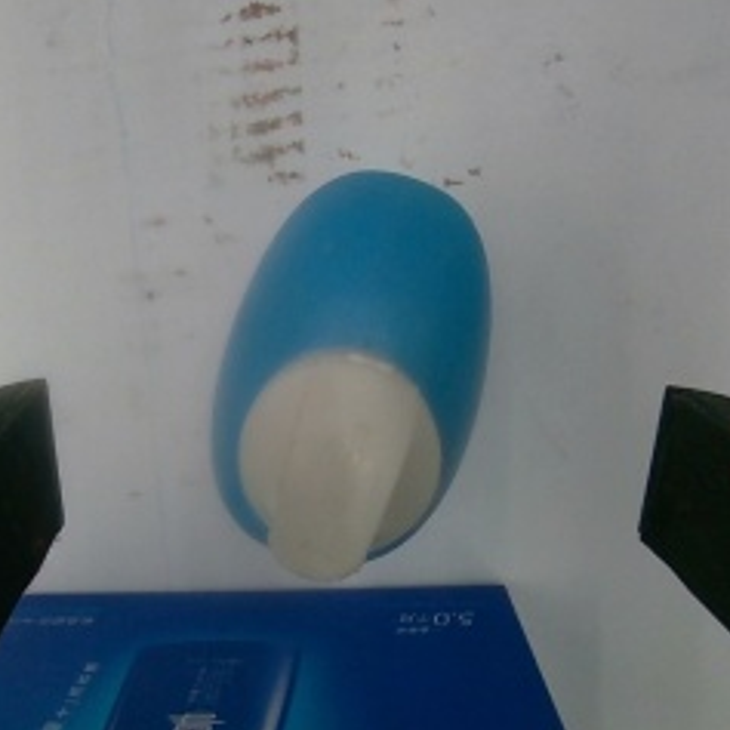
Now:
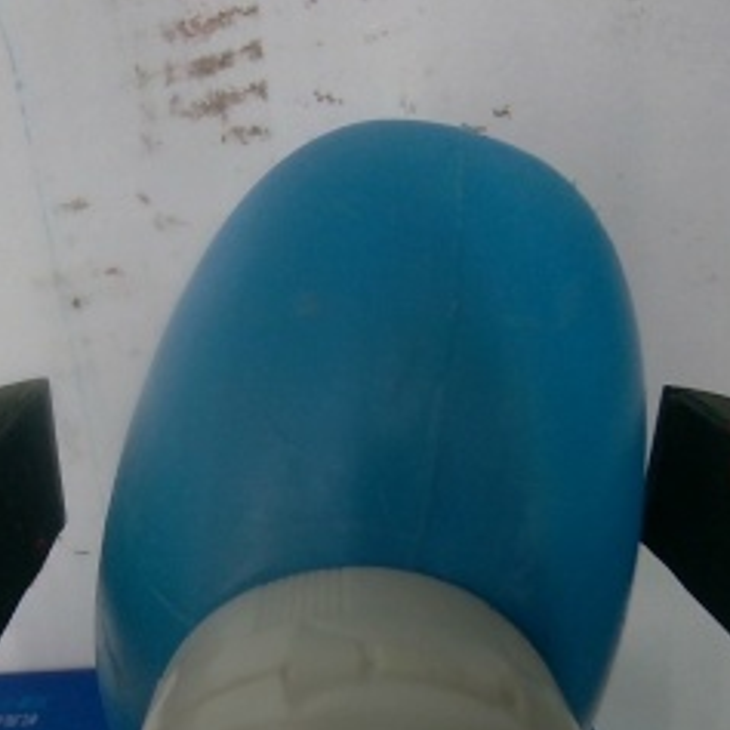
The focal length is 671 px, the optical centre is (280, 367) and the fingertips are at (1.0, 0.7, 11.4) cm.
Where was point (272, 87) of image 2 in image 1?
[308, 145]
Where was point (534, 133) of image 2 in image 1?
[496, 188]
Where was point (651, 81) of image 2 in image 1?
[583, 155]
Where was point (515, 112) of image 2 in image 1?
[484, 172]
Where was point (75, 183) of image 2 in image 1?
[157, 206]
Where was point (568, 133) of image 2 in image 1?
[522, 190]
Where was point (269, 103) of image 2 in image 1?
[305, 156]
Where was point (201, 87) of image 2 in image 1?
[256, 142]
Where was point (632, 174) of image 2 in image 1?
[569, 222]
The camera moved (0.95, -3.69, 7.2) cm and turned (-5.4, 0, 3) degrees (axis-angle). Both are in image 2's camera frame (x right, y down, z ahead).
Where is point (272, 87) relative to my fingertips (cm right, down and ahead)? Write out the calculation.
In image 1: (308, 145)
Lens distortion: small
Without the rotation = (308, 145) rotated by (5.4, 0, -3) degrees = (295, 71)
Disparity in x = 295 − 272 = 23 px
Pixels from centre = 295 − 280 = 15 px
Depth = (focal length × move right − pixels from centre × move ahead) / disparity = (671 × 0.95 − 15 × 7.2) / 23 = (637.45 − 108) / 23 = 529.45 / 23 = 23.0 cm
Right of the camera = (x − centre x) × depth / focal length = (272 − 280) × 23.0 / 671 = -0.3 cm
Down from the camera = (y − centre y) × depth / focal length = (87 − 367) × 23.0 / 671 = -9.6 cm
Offset = (right, down, depth) − fingertips = (-0.3, -9.6, 23.0) − (1.0, 0.7, 11.4) = (-1.3, -10.3, 11.6) cm
Is that point where the fingertips would close? no
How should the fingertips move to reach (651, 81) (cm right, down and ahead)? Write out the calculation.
In image 1: (583, 155)
Lens distortion: small
Without the rotation = (583, 155) rotated by (5.4, 0, -3) degrees = (580, 67)
Disparity in x = 580 − 651 = -71 px
Pixels from centre = 580 − 280 = 300 px
Depth = (focal length × move right − pixels from centre × move ahead) / disparity = (671 × 0.95 − 300 × 7.2) / (-71) = (637.45 − 2160) / (-71) = -1522.55 / (-71) = 21.4 cm
Right of the camera = (x − centre x) × depth / focal length = (651 − 280) × 21.4 / 671 = 11.8 cm
Down from the camera = (y − centre y) × depth / focal length = (81 − 367) × 21.4 / 671 = -9.1 cm
Offset = (right, down, depth) − fingertips = (11.8, -9.1, 21.4) − (1.0, 0.7, 11.4) = (10.8, -9.8, 10.0) cm
Is that point where the fingertips would close? no
